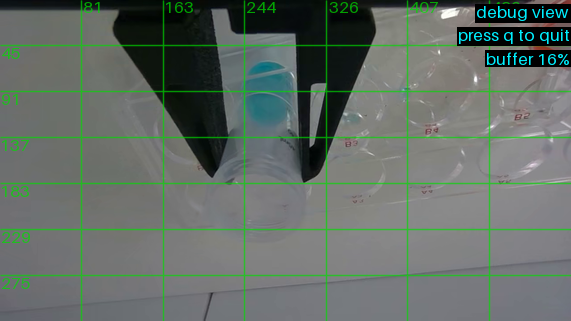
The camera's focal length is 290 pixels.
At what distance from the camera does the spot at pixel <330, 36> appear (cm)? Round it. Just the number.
7
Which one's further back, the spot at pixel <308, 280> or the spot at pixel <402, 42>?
spot at pixel <308, 280>
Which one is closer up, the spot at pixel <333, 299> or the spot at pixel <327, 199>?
spot at pixel <327, 199>
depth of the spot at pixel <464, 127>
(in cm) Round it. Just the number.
21
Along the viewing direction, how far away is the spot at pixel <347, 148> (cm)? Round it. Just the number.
22
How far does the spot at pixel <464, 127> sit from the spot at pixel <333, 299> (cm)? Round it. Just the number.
21
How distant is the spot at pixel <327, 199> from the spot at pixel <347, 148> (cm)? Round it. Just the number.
5
